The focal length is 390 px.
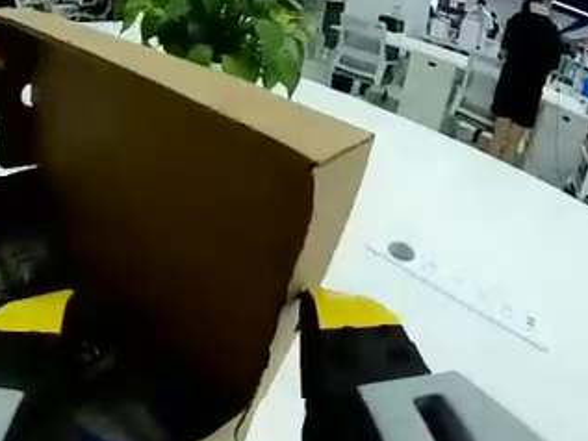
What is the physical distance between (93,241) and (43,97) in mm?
118

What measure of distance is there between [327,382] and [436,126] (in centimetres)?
319.0

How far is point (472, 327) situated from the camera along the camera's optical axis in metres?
0.41

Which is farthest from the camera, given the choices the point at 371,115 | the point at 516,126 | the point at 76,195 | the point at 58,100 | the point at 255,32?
the point at 516,126

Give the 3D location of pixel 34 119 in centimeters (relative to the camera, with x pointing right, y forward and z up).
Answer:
(-21.6, 26.7, 7.8)

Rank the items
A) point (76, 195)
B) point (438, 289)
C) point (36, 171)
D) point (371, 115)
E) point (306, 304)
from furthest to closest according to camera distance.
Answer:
point (371, 115) > point (438, 289) > point (36, 171) > point (76, 195) > point (306, 304)

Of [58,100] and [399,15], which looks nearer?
[58,100]

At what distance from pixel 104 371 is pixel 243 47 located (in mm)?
546

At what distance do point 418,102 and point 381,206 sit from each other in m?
2.68

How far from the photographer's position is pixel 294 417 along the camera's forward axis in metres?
0.29

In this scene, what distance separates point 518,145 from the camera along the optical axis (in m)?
2.50

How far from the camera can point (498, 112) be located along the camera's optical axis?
97.13 inches

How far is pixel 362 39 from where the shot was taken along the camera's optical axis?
10.284ft

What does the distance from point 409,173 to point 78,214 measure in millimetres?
604

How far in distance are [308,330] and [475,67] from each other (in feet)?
10.65

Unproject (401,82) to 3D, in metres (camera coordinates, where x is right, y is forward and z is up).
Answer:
(0.987, 3.196, 1.131)

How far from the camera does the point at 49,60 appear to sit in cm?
21.4

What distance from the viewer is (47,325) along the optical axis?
0.268 ft

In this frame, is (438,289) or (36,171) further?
(438,289)

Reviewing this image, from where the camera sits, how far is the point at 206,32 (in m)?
0.57

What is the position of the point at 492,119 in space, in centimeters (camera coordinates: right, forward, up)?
(156.9, 268.1, 64.9)

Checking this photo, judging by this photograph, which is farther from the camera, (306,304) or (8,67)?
(8,67)

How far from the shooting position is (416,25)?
493.9 centimetres
